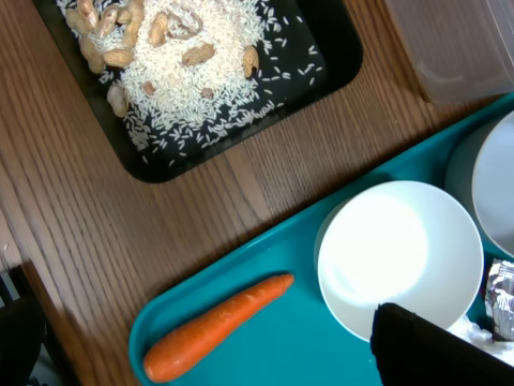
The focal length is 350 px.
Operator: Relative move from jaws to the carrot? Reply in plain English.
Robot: 1.8 cm left, 14.7 cm down and 11.4 cm forward in the gripper frame.
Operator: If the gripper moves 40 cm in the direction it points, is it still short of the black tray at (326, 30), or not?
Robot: No.
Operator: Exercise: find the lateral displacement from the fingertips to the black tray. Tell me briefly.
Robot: 8.9 cm right or so.
